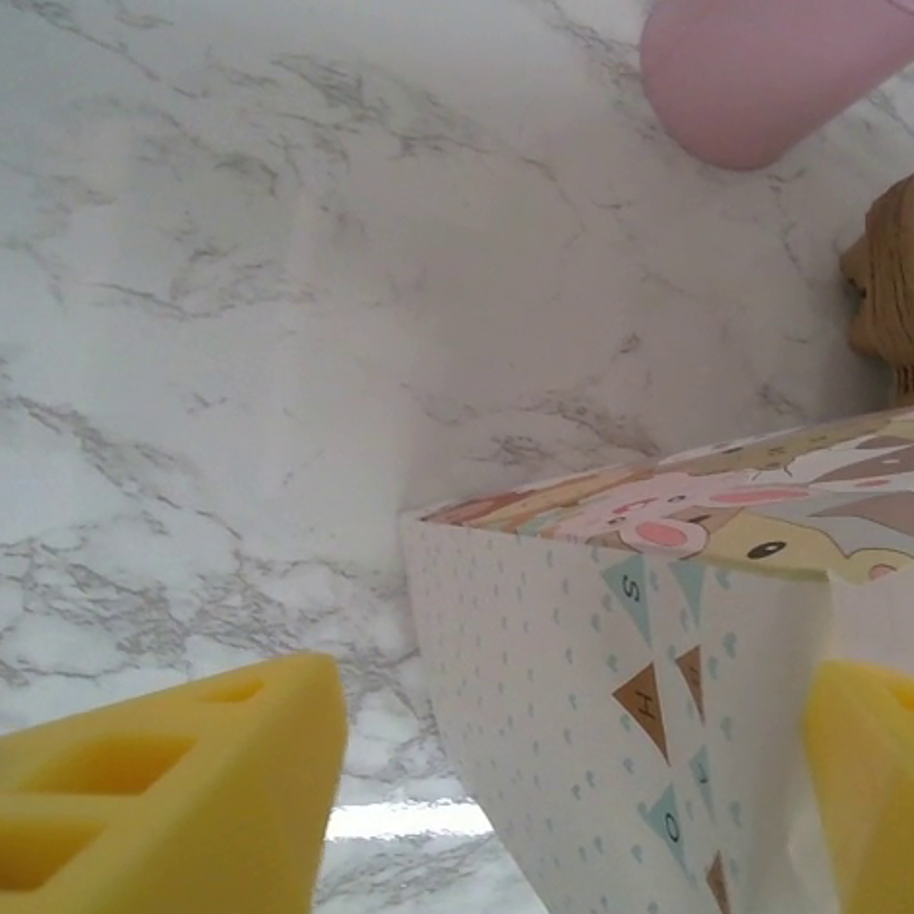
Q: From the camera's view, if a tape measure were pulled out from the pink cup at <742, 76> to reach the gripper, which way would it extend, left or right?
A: left
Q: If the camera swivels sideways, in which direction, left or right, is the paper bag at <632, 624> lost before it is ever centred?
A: left
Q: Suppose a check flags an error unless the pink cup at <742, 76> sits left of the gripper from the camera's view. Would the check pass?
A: no
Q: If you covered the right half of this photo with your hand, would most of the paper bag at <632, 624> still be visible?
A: no
